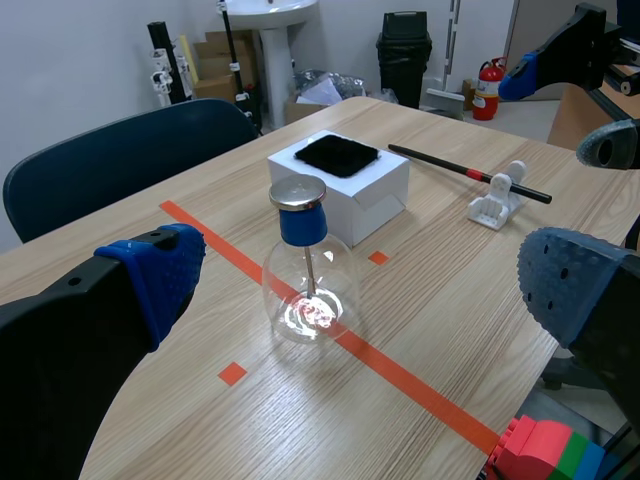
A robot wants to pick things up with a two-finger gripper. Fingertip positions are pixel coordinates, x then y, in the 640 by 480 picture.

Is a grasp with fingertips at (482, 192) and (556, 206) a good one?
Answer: Yes

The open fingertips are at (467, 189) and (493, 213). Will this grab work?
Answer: No

